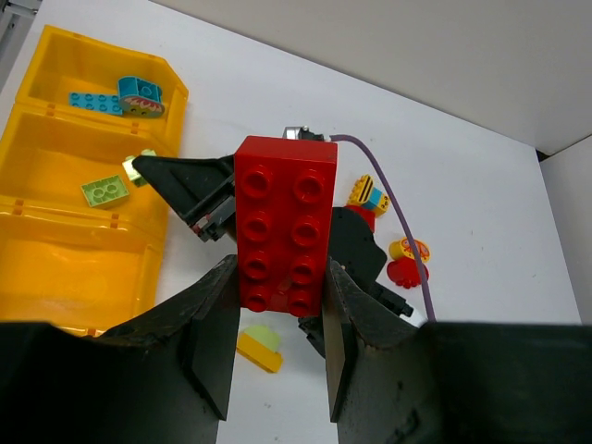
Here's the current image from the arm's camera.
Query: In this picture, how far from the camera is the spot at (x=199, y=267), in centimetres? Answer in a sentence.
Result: The depth of the spot at (x=199, y=267) is 49 centimetres.
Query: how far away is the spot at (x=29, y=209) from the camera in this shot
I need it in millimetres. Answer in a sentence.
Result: The z-distance from the camera to the spot at (x=29, y=209) is 365 millimetres.
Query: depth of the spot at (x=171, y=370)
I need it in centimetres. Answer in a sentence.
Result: The spot at (x=171, y=370) lies at roughly 6 centimetres from the camera.
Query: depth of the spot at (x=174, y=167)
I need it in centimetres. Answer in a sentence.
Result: The estimated depth of the spot at (x=174, y=167) from the camera is 33 centimetres.
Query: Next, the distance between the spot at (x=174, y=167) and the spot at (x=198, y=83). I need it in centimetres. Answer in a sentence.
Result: A straight line from the spot at (x=174, y=167) to the spot at (x=198, y=83) would be 32 centimetres long.
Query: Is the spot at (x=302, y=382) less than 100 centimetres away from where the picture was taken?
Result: Yes
